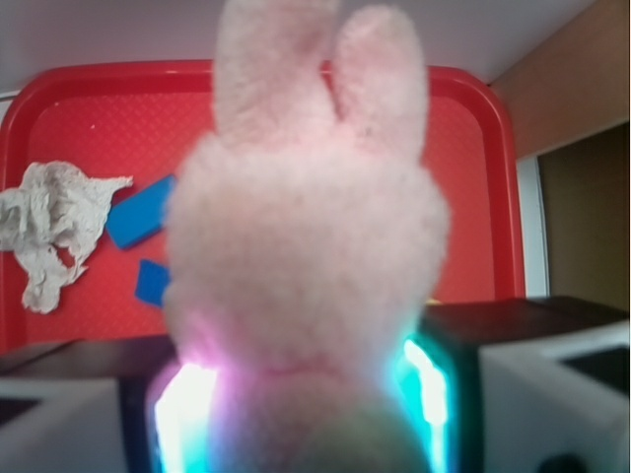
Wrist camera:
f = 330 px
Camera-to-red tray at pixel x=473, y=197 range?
260 mm
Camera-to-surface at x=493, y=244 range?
258 mm
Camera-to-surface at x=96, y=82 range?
240 mm
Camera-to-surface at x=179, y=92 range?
252 mm
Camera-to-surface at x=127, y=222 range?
228 mm
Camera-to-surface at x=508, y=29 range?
203 mm
